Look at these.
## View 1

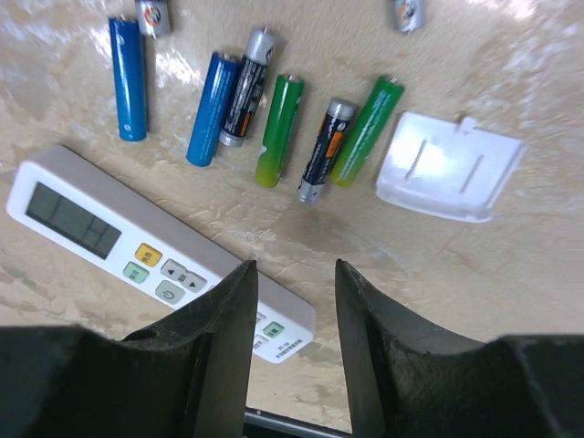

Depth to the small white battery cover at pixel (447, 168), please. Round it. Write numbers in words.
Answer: Fourteen centimetres.
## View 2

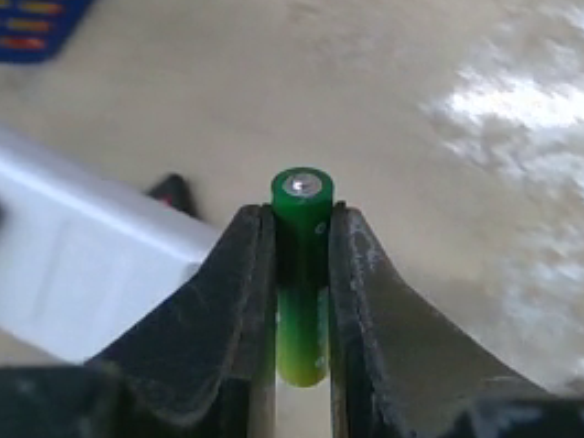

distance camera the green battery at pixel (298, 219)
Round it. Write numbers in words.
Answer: Thirteen centimetres.
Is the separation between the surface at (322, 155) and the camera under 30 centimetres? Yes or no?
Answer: No.
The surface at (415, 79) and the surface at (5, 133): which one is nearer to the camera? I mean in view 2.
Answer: The surface at (5, 133).
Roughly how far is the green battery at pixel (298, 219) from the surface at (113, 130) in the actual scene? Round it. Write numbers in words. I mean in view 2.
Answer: Forty-one centimetres.
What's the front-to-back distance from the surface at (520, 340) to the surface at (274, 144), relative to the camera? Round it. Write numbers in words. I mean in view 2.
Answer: Nine centimetres.
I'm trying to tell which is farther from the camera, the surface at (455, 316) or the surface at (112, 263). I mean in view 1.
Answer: The surface at (455, 316).
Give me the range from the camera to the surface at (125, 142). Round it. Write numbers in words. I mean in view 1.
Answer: Fifteen centimetres.
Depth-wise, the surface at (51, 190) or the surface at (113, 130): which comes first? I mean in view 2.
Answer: The surface at (51, 190).
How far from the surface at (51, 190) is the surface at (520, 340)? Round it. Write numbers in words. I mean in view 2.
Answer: Twenty-one centimetres.
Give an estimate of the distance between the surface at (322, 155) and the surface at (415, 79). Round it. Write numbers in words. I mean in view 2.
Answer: Six centimetres.
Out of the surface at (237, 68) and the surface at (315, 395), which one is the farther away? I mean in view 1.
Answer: The surface at (315, 395).
